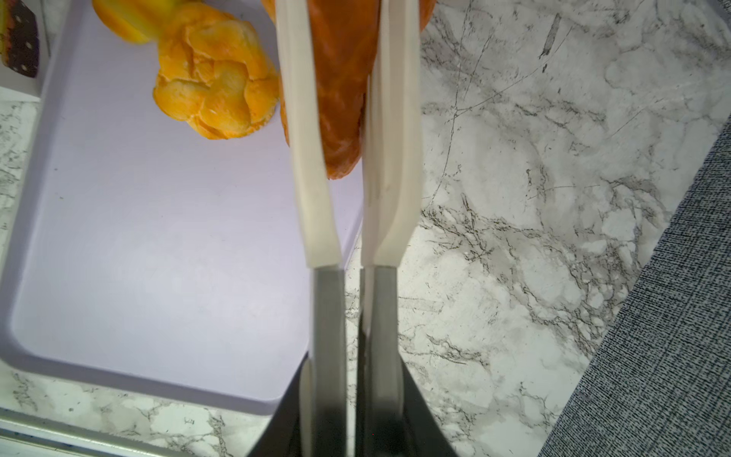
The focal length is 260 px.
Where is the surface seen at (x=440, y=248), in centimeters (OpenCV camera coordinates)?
(9.7, 3.1, 29.0)

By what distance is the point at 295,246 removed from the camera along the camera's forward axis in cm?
25.4

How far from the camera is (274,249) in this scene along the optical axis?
25.1 centimetres

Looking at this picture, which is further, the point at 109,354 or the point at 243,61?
the point at 109,354

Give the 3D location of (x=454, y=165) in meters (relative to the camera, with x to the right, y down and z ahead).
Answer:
(0.108, -0.054, 0.277)

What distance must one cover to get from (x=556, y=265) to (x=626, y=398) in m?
0.24

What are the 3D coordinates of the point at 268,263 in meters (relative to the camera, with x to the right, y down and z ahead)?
(-0.084, 0.041, 0.252)

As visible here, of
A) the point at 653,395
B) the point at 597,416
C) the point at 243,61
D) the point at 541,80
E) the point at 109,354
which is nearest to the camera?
the point at 243,61

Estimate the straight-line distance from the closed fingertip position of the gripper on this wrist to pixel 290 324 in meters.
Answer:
0.19

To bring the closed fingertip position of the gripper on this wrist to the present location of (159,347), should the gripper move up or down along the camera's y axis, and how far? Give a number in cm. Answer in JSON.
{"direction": "down", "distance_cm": 6.6}

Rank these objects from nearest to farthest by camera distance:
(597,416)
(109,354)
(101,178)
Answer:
(101,178)
(109,354)
(597,416)

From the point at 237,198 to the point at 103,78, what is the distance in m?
0.13

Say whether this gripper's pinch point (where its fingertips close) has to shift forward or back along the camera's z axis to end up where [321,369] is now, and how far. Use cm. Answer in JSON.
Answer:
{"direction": "back", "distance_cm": 3.7}

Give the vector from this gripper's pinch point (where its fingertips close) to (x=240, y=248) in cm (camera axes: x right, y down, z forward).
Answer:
(-10.9, -2.5, 15.1)

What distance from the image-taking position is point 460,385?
324 mm

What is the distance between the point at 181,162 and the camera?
0.739 feet

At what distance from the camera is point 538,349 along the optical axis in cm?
33.8

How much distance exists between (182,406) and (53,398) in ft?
0.36

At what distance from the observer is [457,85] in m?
0.27

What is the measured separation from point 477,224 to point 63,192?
394 millimetres

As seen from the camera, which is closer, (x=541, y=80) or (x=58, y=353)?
(x=58, y=353)

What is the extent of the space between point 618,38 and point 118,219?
1.791 ft

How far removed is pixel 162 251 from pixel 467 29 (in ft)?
1.17

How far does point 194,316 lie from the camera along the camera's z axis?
248mm

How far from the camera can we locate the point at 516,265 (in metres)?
0.31

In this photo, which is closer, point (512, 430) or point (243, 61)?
point (243, 61)

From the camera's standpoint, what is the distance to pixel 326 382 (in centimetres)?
5.7
